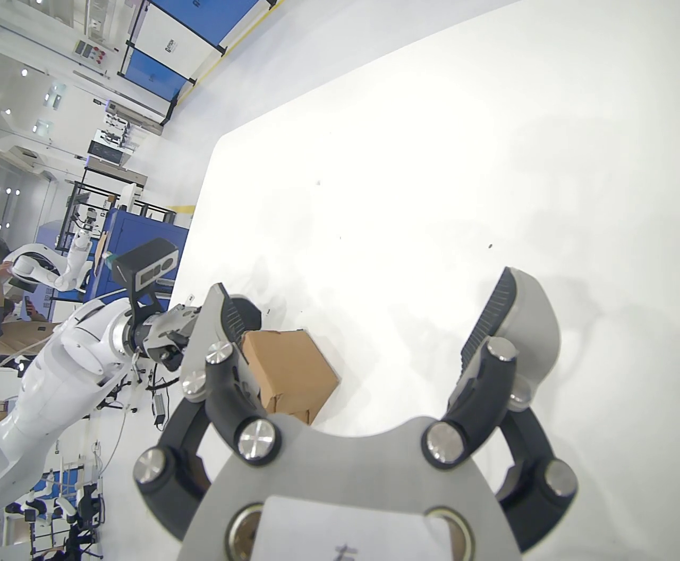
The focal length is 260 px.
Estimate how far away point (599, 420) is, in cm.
14.9
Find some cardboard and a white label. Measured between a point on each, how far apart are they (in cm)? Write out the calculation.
Cardboard: at (296, 380), depth ≈ 24.6 cm
White label: at (300, 530), depth ≈ 4.3 cm
Offset in the image plane ≈ 7.8 cm
Depth offset = 24.6 - 4.3 = 20.3 cm
Straight-line distance = sqrt(offset in the image plane^2 + depth offset^2) = sqrt(7.8^2 + 20.3^2) = 21.7 cm
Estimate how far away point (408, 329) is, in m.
0.24
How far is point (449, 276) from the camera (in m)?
0.23
